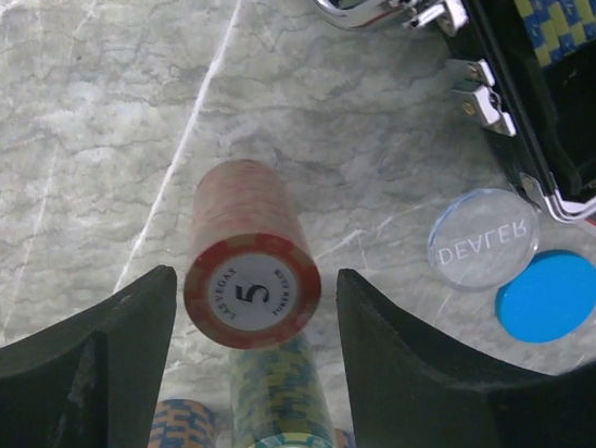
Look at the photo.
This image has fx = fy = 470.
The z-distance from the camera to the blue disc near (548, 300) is 22.6cm.
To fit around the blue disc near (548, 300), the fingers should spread 4.9cm.
